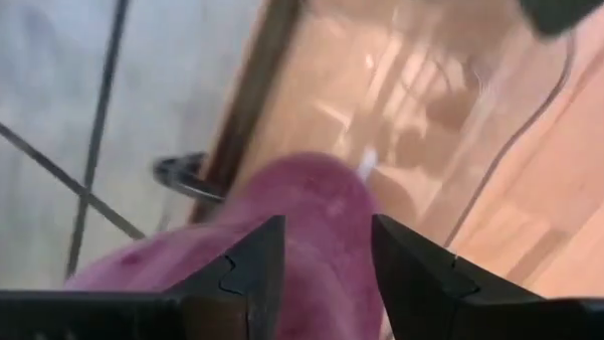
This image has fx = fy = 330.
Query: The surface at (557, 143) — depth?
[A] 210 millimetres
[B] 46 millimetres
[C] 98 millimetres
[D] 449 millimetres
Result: A
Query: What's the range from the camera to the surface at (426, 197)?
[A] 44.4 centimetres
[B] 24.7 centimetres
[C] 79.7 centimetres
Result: B
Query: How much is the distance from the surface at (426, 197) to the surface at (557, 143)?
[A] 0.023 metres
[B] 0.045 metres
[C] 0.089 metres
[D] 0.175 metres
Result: C
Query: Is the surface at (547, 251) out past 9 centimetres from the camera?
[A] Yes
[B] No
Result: A
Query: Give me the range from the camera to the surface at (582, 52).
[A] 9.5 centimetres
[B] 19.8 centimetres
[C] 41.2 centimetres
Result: B
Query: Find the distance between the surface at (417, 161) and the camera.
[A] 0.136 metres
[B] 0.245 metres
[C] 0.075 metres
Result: B
